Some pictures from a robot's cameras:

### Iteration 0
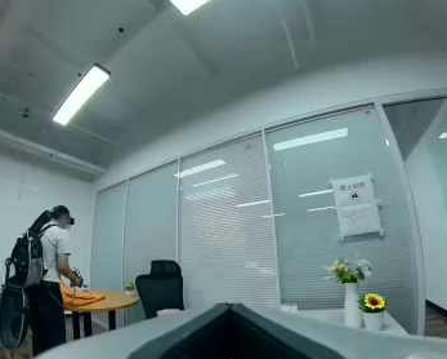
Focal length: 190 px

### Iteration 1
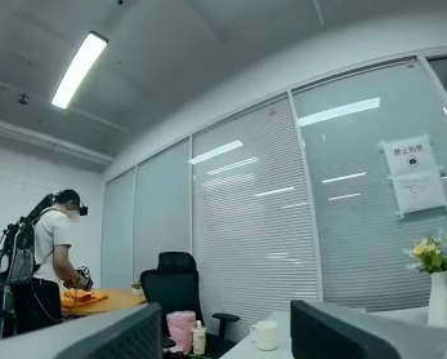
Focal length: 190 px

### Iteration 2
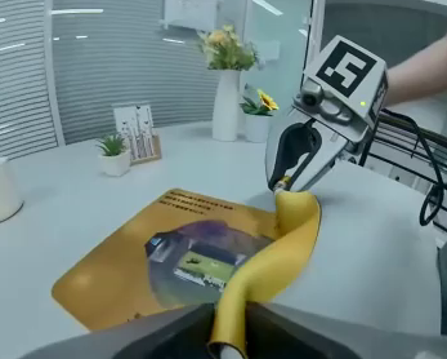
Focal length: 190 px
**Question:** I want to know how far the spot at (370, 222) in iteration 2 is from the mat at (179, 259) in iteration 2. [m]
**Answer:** 0.32 m.

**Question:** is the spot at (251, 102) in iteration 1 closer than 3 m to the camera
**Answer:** Yep.

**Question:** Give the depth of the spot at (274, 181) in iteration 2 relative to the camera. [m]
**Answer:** 0.25 m.

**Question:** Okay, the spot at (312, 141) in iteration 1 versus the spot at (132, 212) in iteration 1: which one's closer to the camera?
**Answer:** The spot at (312, 141) in iteration 1.

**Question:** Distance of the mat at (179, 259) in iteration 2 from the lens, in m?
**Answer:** 0.20 m.

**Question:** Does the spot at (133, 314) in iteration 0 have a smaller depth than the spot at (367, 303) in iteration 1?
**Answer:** Nope.

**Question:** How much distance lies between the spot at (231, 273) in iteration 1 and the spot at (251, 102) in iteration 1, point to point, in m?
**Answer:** 1.46 m.

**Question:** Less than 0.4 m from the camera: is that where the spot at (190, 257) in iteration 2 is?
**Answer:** Yep.

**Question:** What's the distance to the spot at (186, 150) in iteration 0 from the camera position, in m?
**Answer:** 2.36 m.

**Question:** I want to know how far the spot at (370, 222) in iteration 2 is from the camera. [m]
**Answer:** 0.29 m.

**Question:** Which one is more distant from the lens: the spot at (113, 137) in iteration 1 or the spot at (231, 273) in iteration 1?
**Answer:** The spot at (113, 137) in iteration 1.

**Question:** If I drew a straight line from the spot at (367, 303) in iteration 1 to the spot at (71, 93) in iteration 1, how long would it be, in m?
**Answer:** 3.21 m.

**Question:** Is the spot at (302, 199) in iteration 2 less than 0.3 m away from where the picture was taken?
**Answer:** Yep.

